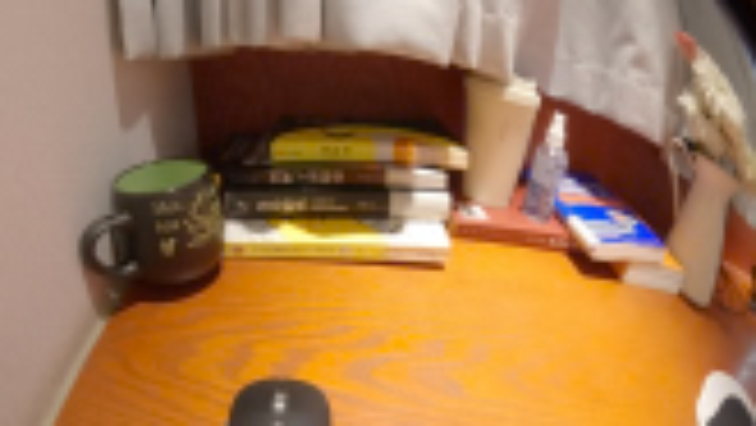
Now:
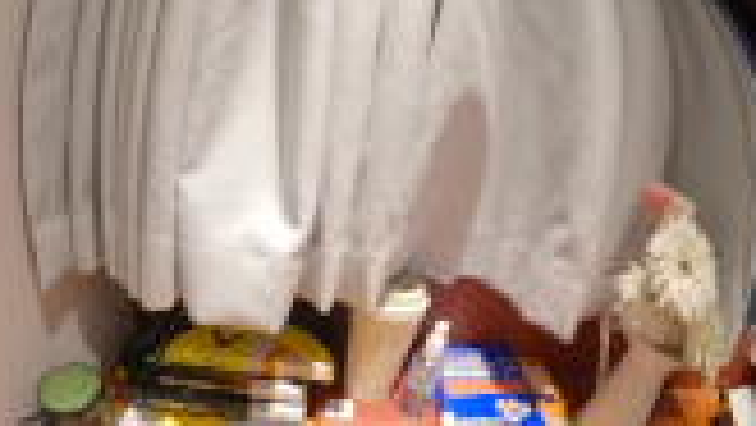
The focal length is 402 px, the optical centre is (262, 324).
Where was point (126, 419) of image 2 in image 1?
[228, 232]
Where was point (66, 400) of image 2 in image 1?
[162, 185]
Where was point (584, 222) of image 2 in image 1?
[646, 40]
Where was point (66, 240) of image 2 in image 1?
[150, 23]
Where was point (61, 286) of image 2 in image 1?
[136, 80]
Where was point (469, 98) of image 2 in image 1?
out of view
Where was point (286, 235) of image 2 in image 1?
out of view
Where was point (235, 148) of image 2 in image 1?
out of view
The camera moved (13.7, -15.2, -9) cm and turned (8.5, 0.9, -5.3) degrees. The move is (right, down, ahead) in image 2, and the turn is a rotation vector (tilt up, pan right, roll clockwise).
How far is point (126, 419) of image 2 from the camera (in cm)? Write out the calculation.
Match in image 1: (228, 232)
Lens distortion: too large to triangulate
Depth by eye ~ 47.3 cm
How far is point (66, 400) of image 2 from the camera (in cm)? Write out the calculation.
Match in image 1: (162, 185)
Lens distortion: too large to triangulate
Depth by eye ~ 38.8 cm
